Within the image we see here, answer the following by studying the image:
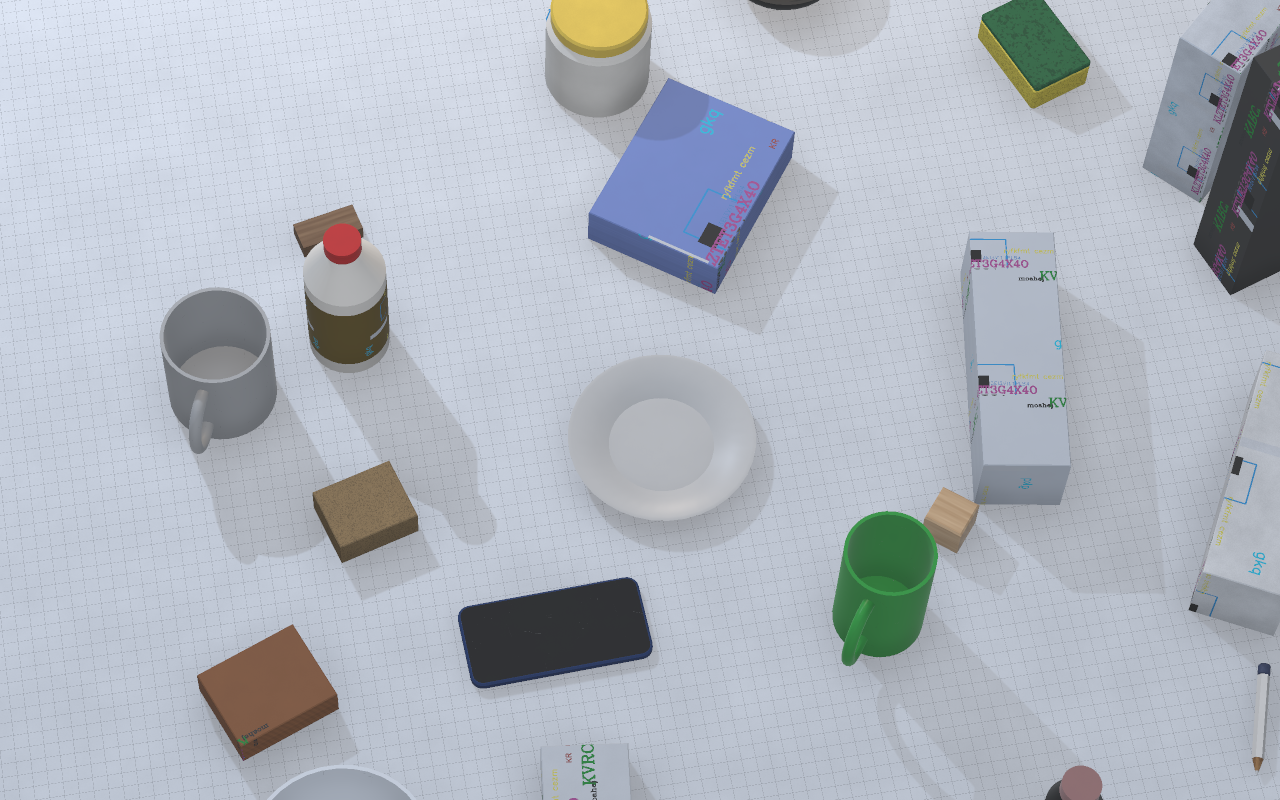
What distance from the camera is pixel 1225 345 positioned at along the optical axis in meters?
2.986

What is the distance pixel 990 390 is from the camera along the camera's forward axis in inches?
113.35

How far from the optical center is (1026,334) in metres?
2.905

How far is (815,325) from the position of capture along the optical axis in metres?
2.982

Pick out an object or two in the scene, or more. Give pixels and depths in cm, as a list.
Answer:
- jar [598, 54]: 299.0 cm
- box [1014, 369]: 288.9 cm

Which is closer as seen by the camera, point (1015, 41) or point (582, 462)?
point (582, 462)

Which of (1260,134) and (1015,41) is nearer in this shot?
(1260,134)

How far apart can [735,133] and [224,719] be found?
0.667 m

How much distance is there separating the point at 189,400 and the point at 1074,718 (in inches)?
29.24

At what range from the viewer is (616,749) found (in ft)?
9.063

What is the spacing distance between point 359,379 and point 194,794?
38.3cm

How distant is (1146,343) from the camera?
2.984m

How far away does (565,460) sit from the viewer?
114.72 inches

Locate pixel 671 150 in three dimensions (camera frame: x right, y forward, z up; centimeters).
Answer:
(2.6, 301.1, 20.8)

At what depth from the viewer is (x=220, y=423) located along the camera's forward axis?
2890 millimetres

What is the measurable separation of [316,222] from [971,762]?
70.8 centimetres

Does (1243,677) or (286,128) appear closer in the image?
(1243,677)

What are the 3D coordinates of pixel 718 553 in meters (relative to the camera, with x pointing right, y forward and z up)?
(0.063, 2.878, -0.123)
